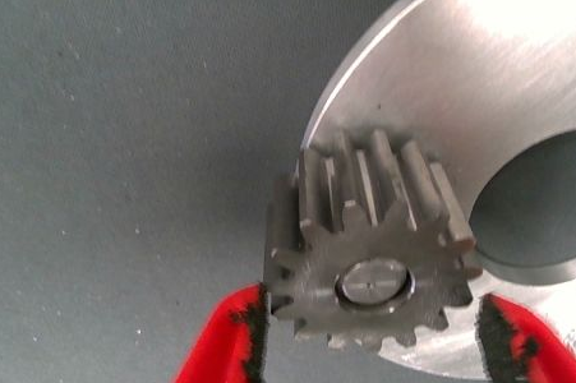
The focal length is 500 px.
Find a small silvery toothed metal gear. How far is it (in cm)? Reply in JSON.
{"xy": [368, 243], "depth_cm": 8.6}
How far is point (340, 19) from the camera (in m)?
0.098
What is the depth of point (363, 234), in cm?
8.5
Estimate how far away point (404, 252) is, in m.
0.087
